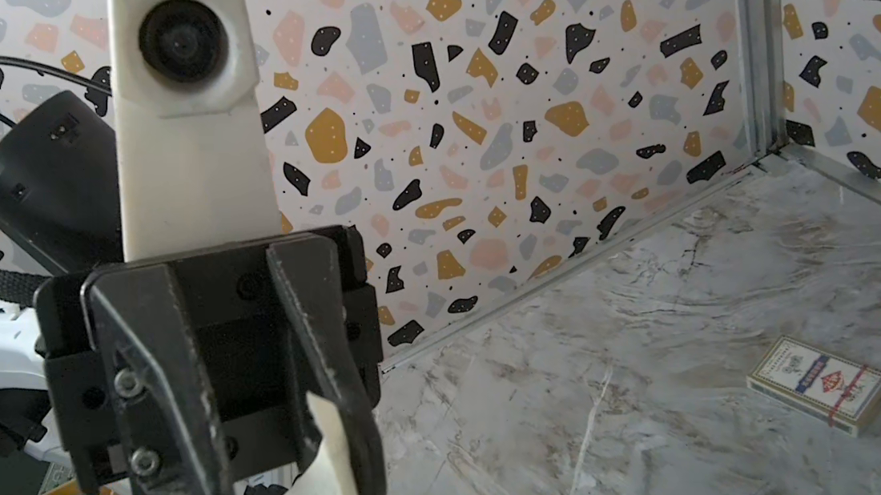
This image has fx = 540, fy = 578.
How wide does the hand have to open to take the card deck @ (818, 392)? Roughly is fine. 6 centimeters
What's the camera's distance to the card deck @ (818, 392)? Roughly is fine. 48 centimeters
